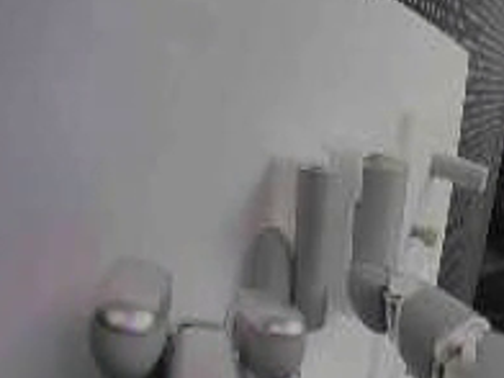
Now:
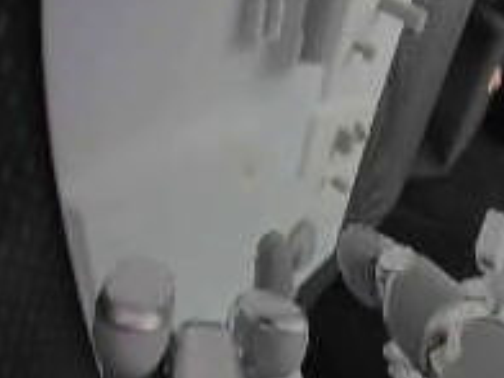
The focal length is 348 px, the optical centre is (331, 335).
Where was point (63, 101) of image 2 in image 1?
out of view
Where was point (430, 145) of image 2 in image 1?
[490, 240]
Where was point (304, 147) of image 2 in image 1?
[371, 367]
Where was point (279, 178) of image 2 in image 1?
out of view
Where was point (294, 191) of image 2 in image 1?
out of view
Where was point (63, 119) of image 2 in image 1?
out of view
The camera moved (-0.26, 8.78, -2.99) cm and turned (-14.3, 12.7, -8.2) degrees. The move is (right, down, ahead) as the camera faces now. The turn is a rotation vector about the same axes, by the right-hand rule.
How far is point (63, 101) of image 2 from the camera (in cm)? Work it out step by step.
Same point in image 1: out of view, so can't triangulate
Depth by eye ≈ 9.8 cm
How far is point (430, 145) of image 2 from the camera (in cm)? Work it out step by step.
Same point in image 1: (490, 240)
Lens distortion: too large to triangulate
Depth by eye ≈ 156.0 cm
